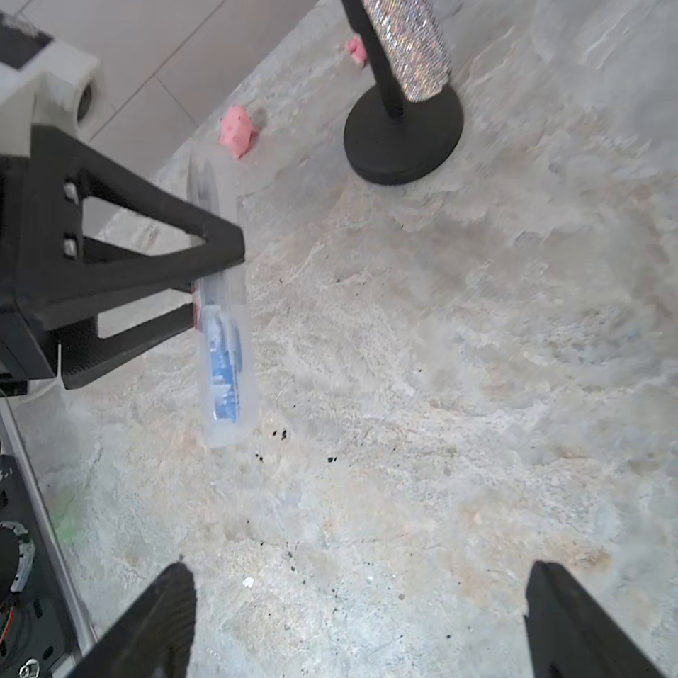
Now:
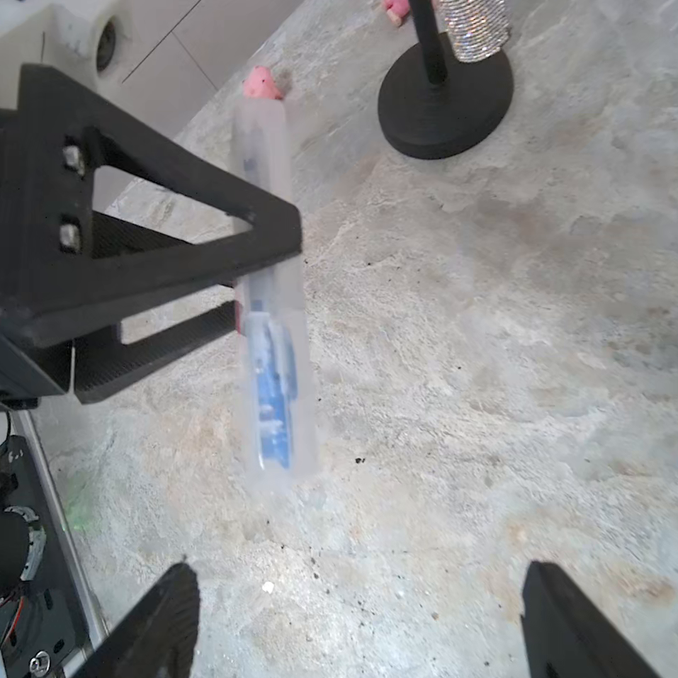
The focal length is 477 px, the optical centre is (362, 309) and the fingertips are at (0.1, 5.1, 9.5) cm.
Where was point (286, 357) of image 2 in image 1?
[233, 338]
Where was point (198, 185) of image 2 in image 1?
[164, 211]
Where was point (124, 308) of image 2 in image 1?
[107, 301]
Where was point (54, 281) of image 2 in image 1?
[60, 279]
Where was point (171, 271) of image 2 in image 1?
[143, 274]
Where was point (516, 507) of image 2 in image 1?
[472, 493]
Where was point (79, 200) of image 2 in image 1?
[76, 222]
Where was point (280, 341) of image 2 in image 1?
[229, 327]
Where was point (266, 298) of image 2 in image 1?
[218, 297]
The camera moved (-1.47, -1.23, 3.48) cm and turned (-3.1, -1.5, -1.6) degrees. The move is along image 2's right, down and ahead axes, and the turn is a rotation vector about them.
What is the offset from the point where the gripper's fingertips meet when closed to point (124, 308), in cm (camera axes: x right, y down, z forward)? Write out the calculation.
Match in image 1: (107, 301)
Lens distortion: small
With the camera's turn undone = (107, 301) rotated by (3.1, 1.5, 1.6) degrees = (123, 269)
Shift in y = 269 - 308 = -39 px
Pixels from centre = 269 - 309 = -40 px
Depth = (focal length · move down - pixels from centre · move ahead) / shift = (477 · (-1.23) - (-40) · 3.48) / (-39) = (-586.71 - (-139.2)) / (-39) = -447.51 / (-39) = 11.5 cm
Right of the camera = (x - centre x) · depth / focal length = (124 - 362) · 11.5 / 477 = -5.7 cm
Down from the camera = (y - centre y) · depth / focal length = (308 - 309) · 11.5 / 477 = 0.0 cm
From the fingertips = (right, down, depth) - fingertips = (-5.7, 0.0, 11.5) - (0.1, 5.1, 9.5) = (-5.8, -5.1, 2.0) cm
Between the fingers? no
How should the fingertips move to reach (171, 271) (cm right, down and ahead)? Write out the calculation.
Match in image 1: (143, 274)
Lens distortion: small
With the camera's turn undone = (143, 274) rotated by (3.1, 1.5, 1.6) degrees = (158, 243)
Shift in y = 243 - 271 = -28 px
Pixels from centre = 243 - 309 = -66 px
Depth = (focal length · move down - pixels from centre · move ahead) / shift = (477 · (-1.23) - (-66) · 3.48) / (-28) = (-586.71 - (-229.68)) / (-28) = -357.03 / (-28) = 12.8 cm
Right of the camera = (x - centre x) · depth / focal length = (171 - 362) · 12.8 / 477 = -5.1 cm
Down from the camera = (y - centre y) · depth / focal length = (271 - 309) · 12.8 / 477 = -1.0 cm
From the fingertips = (right, down, depth) - fingertips = (-5.1, -1.0, 12.8) - (0.1, 5.1, 9.5) = (-5.2, -6.1, 3.3) cm
Between the fingers? no
